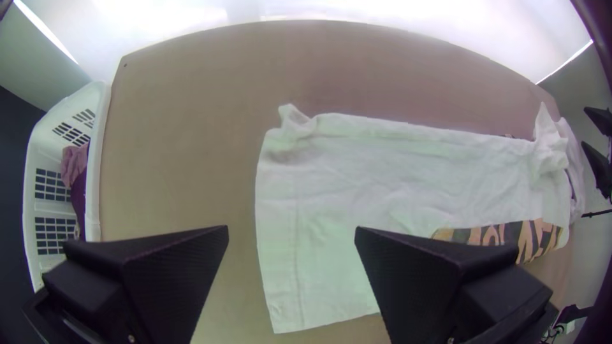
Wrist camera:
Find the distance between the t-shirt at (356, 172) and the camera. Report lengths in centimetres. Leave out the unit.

20.3

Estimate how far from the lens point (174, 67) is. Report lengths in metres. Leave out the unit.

0.242

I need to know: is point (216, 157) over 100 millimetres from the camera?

yes

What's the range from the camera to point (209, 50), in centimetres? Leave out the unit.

24.6

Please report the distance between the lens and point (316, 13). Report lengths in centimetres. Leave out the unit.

27.2

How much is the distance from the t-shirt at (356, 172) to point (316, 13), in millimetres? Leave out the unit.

260

